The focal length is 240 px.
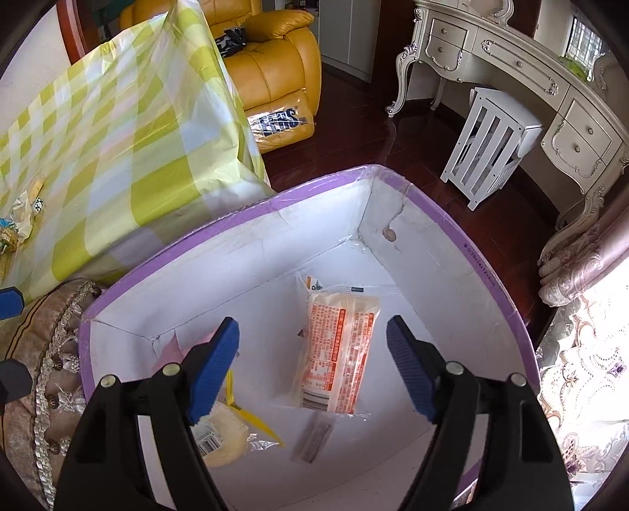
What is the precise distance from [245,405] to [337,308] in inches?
5.58

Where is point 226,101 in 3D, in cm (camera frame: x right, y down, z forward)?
(-7.6, -13.7, 16.9)

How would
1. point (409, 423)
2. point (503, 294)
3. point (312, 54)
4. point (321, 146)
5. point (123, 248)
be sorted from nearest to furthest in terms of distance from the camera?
point (503, 294) → point (123, 248) → point (409, 423) → point (312, 54) → point (321, 146)

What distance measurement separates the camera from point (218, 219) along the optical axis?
0.541 ft

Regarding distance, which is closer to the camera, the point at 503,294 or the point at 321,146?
the point at 503,294

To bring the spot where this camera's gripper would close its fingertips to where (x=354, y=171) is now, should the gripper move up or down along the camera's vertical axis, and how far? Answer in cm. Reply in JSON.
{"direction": "up", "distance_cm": 10.8}

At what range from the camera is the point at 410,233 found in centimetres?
21.2

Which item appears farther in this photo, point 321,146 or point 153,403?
point 321,146

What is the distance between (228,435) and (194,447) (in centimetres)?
15.5

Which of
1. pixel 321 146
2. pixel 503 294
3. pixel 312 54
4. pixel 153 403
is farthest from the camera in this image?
pixel 321 146

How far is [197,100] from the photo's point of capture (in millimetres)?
172

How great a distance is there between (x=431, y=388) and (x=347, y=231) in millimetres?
219

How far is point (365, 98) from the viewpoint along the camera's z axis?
134.8 centimetres

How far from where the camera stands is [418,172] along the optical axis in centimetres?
100.7

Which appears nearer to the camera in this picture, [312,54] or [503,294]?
[503,294]

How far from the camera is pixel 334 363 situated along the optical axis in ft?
0.544

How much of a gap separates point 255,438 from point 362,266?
212 millimetres

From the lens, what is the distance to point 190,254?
0.561 feet

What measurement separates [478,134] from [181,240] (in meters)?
1.001

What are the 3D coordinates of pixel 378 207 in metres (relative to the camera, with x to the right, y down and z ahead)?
(0.064, -0.050, 0.227)

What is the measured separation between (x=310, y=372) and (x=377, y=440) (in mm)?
115

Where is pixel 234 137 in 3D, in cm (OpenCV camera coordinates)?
(-6.3, -9.7, 16.9)

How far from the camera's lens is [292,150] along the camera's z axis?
3.443 ft

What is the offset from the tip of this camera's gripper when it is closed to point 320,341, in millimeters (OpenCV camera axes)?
(4, 23, 39)

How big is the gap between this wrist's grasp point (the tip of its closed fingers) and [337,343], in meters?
0.047

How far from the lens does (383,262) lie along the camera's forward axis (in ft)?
0.889

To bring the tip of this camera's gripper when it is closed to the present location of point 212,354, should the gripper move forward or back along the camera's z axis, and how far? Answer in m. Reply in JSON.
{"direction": "back", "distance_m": 0.046}
